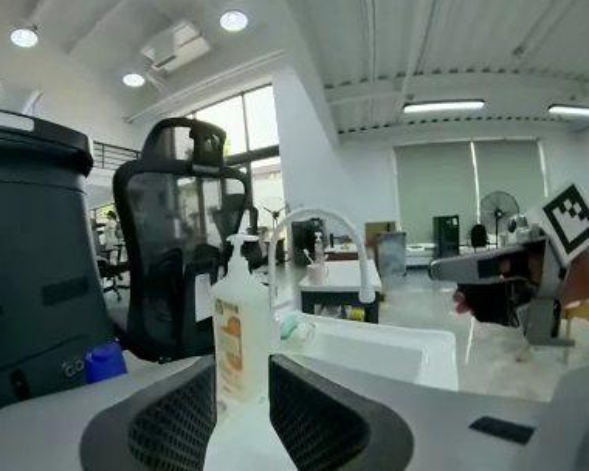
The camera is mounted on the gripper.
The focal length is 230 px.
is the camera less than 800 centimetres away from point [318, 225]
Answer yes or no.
Yes

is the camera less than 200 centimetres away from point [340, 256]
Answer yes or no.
No

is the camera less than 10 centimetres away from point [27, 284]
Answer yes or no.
No

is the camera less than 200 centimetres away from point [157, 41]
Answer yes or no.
No

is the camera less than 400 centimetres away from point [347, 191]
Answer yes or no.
No

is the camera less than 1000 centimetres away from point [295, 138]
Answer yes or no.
Yes

